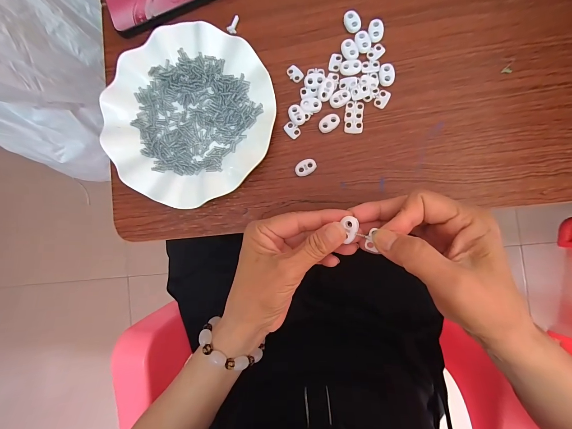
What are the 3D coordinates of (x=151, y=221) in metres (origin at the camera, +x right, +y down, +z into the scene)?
(-0.151, 0.007, 0.293)

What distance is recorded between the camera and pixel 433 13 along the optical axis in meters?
0.270

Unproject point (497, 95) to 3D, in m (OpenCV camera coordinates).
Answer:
(0.212, -0.120, 0.261)

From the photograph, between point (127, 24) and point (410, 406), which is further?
point (410, 406)

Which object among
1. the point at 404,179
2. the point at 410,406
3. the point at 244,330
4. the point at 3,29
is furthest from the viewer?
the point at 3,29

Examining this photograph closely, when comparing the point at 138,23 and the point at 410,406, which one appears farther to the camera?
the point at 410,406

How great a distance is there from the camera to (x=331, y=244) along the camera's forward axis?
20.5cm

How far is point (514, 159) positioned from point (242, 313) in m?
0.294

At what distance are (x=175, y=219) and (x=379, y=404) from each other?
13.94 inches

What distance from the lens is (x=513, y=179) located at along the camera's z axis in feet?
0.835

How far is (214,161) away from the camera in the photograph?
0.284 m

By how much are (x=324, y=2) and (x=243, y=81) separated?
133 millimetres

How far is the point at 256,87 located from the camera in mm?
269

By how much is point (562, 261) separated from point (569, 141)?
2.254ft

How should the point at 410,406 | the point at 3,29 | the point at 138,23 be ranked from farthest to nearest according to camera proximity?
1. the point at 3,29
2. the point at 410,406
3. the point at 138,23

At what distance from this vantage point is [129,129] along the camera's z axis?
288mm

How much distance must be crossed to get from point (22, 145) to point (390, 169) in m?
0.765

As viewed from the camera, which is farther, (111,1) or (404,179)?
(111,1)

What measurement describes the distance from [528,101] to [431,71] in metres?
0.097

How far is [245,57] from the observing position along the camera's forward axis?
10.65 inches

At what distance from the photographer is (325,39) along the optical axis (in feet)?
0.923

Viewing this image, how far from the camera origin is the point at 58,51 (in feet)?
1.518

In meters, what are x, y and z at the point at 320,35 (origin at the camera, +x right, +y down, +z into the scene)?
(0.037, -0.194, 0.283)
